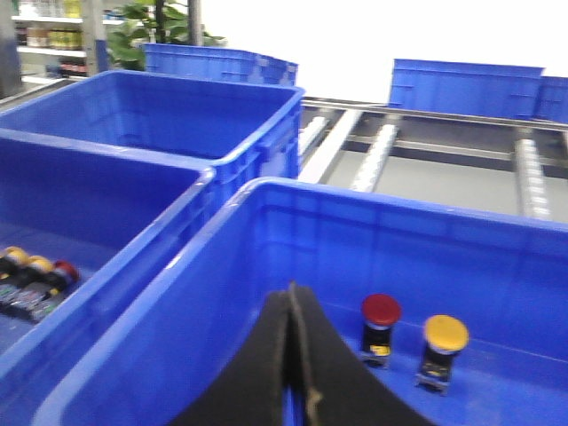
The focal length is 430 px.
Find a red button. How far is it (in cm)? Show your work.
Location: (379, 308)
Edges: (361, 310), (400, 310)
Size in pixels = 400 - 361 = 39 px
Physical size ≈ 3.5 cm
Depth = focal length * physical size / size in pixels = 430 * 3.5 / 39 = 38.6 cm
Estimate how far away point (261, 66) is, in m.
1.552
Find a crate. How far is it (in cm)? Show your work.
Location: (454, 88)
Edges: (391, 82), (536, 94)
Size in pixels = sqrt((536 - 391)^2 + (94 - 82)^2) = 145 px
Physical size ≈ 29.8 cm
Depth = focal length * physical size / size in pixels = 430 * 29.8 / 145 = 88.4 cm
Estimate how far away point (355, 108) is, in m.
1.023
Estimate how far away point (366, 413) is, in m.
0.063
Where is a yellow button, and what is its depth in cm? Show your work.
Location: (446, 333)
Edges: (424, 333), (468, 333)
Size in pixels = 468 - 424 = 44 px
Physical size ≈ 3.5 cm
Depth = focal length * physical size / size in pixels = 430 * 3.5 / 44 = 34.2 cm
